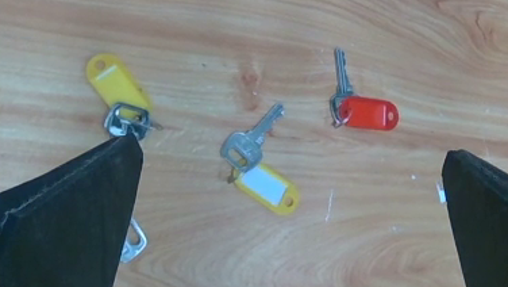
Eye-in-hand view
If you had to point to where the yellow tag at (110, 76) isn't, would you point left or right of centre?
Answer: right
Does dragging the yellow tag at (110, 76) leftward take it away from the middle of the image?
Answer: yes
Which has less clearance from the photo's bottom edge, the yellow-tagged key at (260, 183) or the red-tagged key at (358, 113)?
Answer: the yellow-tagged key
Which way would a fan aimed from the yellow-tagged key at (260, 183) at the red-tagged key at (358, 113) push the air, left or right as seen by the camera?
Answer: right
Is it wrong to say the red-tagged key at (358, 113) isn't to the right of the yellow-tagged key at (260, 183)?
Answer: yes
